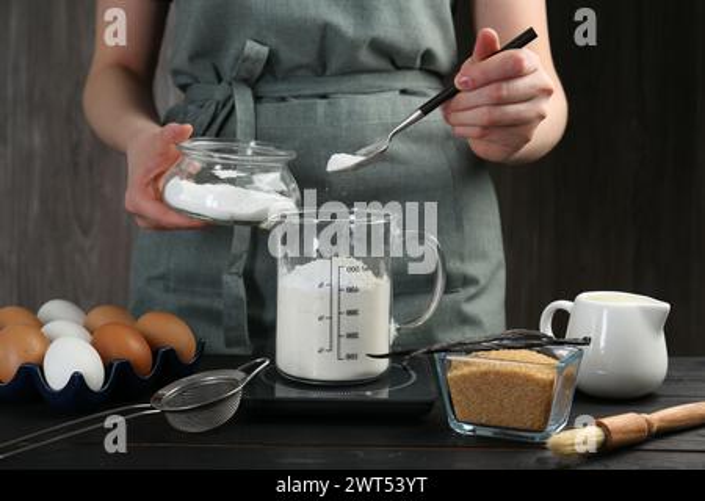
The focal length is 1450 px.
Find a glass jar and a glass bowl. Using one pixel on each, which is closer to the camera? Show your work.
Glass jar: at (231, 182), depth ≈ 115.4 cm
Glass bowl: at (509, 393), depth ≈ 101.5 cm
Depths: 101.5 < 115.4
Closer: glass bowl
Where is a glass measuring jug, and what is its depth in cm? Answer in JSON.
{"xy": [340, 295], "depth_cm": 108.3}
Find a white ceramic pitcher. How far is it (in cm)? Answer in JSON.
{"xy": [616, 342], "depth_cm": 111.5}
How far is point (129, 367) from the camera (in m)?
1.084
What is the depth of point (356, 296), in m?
1.087
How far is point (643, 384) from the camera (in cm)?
112.0
